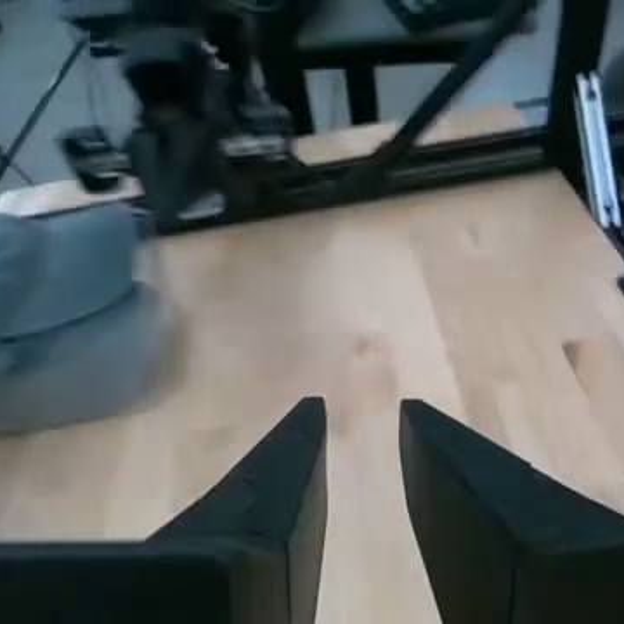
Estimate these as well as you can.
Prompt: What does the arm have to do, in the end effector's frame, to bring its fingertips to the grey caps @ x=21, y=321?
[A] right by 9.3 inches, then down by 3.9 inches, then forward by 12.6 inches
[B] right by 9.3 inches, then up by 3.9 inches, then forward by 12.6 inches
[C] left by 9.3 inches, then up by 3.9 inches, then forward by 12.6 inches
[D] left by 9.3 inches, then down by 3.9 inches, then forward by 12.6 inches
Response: [D]

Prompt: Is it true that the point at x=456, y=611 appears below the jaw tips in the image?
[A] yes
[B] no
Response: [A]

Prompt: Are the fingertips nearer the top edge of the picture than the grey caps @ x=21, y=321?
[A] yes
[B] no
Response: [B]

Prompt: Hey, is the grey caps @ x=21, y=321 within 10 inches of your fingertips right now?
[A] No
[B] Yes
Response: [A]

